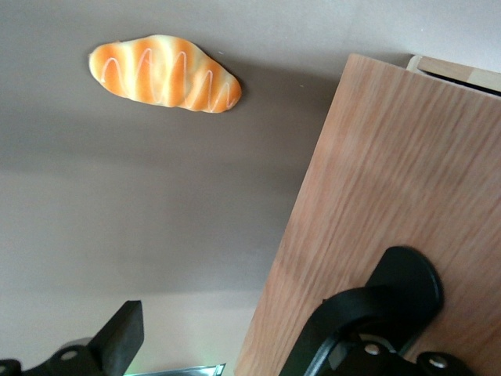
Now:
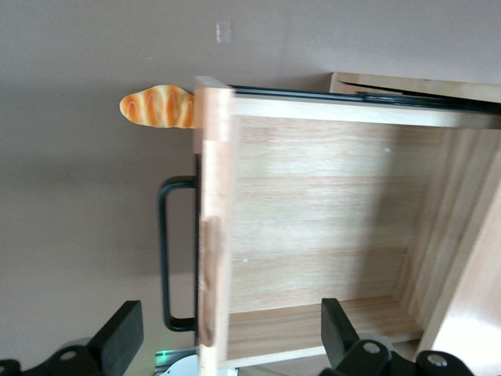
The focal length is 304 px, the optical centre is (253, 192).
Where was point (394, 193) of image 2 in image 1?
out of view
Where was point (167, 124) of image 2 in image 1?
[168, 103]
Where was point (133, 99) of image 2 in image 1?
[114, 54]
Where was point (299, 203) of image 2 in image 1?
hidden
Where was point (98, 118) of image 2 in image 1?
[50, 76]
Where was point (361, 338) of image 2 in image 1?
on the gripper
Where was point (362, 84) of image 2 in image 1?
[472, 82]
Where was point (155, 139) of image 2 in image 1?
[145, 120]
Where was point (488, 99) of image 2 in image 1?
out of view
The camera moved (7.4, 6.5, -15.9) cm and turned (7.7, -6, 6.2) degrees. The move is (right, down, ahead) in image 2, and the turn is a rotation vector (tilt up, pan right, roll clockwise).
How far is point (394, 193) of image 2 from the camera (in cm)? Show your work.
Match in image 1: out of view, so can't triangulate
Depth by eye ≈ 37.3 cm
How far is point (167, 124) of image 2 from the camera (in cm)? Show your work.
Match in image 1: (168, 103)
Lens distortion: small
With the camera's turn undone = (168, 103) rotated by (-7.7, 6, -6.2) degrees = (197, 155)
Parallax in y = 155 - 124 = 31 px
Pixels from centre = 155 - 192 = -37 px
Depth = (focal length × move down - pixels from centre × move ahead) / parallax = (304 × 6.5 - (-37) × (-15.9)) / 31 = (1976 - 588.3) / 31 = 1387.7 / 31 = 44.8 cm
